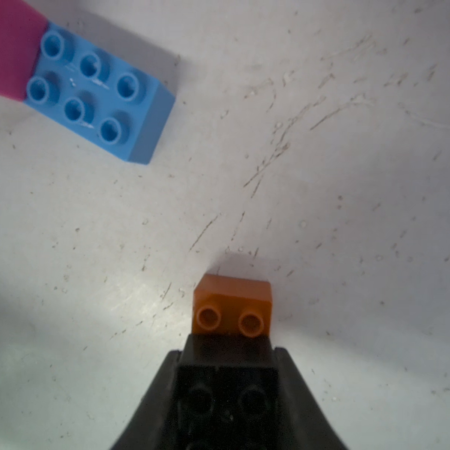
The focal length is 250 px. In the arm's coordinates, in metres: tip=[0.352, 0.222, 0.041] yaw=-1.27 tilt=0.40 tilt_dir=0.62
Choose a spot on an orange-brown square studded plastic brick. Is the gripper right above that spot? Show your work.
Orange-brown square studded plastic brick: at (233, 302)
Going straight down, the gripper lands at: (226, 364)
Offset right in the image ≈ 0.001 m
Offset up in the image ≈ 0.021 m
Image right, in the arm's axes = (cos(yaw), sin(yaw)) = (cos(-1.27), sin(-1.27)) = (0.296, -0.955)
Image up, in the arm's axes = (-sin(yaw), cos(yaw)) = (0.955, 0.296)
Move = offset right * image right + offset up * image up = 0.001 * (0.296, -0.955) + 0.021 * (0.955, 0.296) = (0.020, 0.005) m
New position = tip + move = (0.352, 0.222) + (0.020, 0.005) = (0.372, 0.227) m
Length of the move = sqrt(0.020^2 + 0.005^2) = 0.021 m
Lined up (within 0.02 m)? 0.021 >= 0.02, so no
